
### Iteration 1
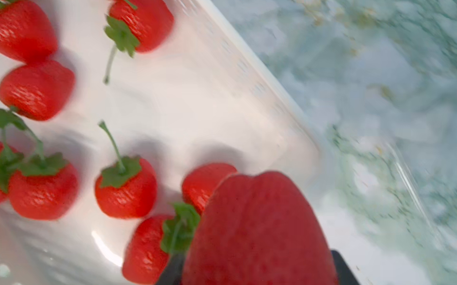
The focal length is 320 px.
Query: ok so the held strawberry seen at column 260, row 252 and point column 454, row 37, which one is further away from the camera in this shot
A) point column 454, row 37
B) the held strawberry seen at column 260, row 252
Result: A)

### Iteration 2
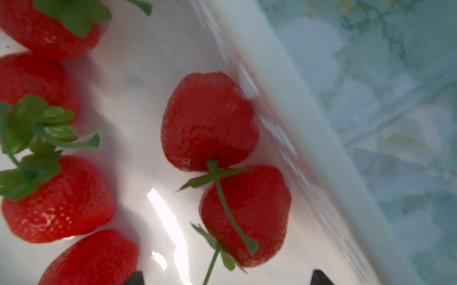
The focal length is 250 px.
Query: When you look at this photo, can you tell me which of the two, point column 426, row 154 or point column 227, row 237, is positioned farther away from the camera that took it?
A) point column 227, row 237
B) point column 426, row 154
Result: B)
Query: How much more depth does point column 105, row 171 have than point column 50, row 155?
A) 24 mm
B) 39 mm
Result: A)
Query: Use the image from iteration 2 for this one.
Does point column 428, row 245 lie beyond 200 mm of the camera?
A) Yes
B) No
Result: B)
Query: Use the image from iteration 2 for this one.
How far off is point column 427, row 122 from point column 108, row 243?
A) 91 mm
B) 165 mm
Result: B)
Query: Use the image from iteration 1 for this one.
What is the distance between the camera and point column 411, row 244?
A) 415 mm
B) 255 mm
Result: B)
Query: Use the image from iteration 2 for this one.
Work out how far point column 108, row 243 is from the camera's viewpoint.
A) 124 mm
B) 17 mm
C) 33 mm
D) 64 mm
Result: A)
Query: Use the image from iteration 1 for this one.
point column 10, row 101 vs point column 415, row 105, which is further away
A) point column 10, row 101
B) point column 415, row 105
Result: B)
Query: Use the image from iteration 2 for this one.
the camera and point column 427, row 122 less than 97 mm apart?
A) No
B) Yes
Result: A)
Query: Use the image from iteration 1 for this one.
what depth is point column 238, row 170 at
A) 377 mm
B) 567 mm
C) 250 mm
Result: C)
